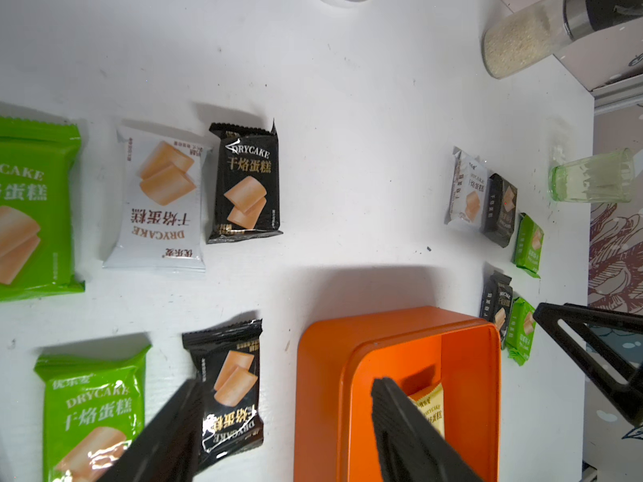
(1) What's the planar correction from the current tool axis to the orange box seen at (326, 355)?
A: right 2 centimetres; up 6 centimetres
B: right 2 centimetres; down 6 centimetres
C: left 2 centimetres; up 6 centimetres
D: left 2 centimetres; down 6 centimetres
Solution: B
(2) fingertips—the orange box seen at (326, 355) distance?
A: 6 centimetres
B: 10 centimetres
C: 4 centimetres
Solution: B
